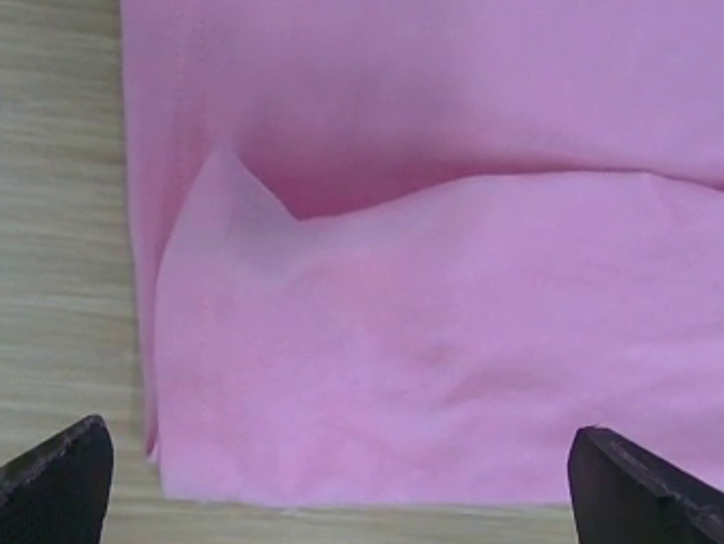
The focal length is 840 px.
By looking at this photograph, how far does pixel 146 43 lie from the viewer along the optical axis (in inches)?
9.22

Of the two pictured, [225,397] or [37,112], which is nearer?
[37,112]

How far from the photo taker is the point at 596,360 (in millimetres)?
274

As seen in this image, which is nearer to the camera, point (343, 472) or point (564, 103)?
point (564, 103)

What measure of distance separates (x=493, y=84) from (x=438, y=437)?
0.372 feet

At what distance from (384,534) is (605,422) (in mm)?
84

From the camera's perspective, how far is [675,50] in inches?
9.85

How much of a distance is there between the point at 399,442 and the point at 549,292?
0.069 m

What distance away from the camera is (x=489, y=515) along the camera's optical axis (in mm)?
287

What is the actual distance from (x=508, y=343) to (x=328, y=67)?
0.335 feet

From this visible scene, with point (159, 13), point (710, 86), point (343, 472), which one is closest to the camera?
point (159, 13)

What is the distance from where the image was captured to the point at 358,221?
0.254m

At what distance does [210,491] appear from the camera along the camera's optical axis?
0.892ft

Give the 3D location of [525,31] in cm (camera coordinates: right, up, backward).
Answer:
(4.7, 6.8, -24.4)

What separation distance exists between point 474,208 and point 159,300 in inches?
3.89

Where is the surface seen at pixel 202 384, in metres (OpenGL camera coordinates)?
(-0.050, -0.035, -0.262)

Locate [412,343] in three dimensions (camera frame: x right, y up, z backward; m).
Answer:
(0.016, -0.023, -0.266)

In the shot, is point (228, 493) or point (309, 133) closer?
point (309, 133)

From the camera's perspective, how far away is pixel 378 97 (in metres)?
0.245

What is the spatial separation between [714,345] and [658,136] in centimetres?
7.4

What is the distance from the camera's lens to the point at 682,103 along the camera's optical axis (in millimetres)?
255

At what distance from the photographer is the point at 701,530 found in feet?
0.304

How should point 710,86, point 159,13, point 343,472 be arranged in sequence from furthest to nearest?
point 343,472
point 710,86
point 159,13
